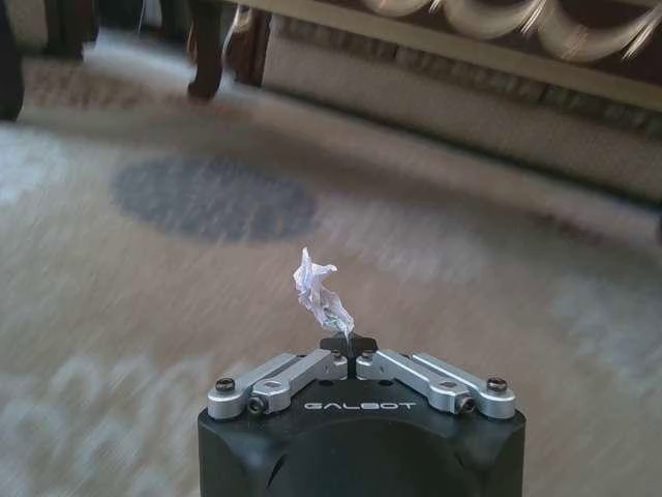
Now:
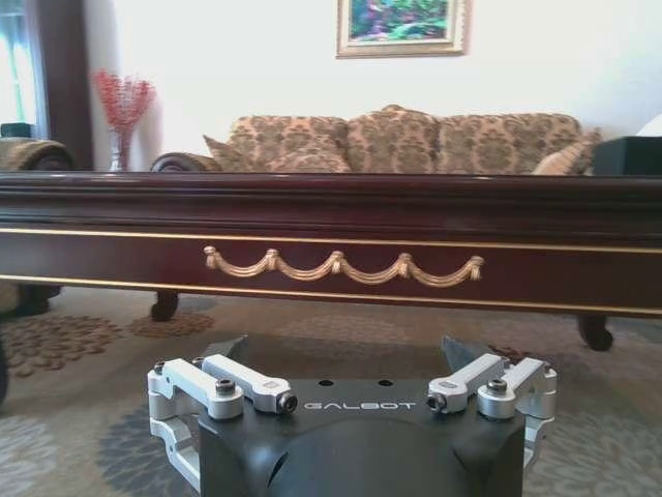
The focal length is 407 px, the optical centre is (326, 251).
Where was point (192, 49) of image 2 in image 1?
out of view
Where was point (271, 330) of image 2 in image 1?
[313, 139]
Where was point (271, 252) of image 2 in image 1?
out of view
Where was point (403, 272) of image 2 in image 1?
[529, 24]
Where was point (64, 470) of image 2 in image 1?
[73, 182]
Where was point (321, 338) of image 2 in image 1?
[365, 159]
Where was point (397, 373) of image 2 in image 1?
[443, 208]
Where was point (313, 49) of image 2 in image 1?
out of view
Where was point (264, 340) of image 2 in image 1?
[304, 144]
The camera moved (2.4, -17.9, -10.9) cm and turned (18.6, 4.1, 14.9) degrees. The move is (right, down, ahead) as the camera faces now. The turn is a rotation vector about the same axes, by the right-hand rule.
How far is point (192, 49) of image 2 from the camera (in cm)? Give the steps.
Same point in image 1: out of view, so can't triangulate
Estimated depth ≈ 276.7 cm
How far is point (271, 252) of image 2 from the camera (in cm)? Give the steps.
Same point in image 1: out of view, so can't triangulate
Estimated depth ≈ 68.2 cm
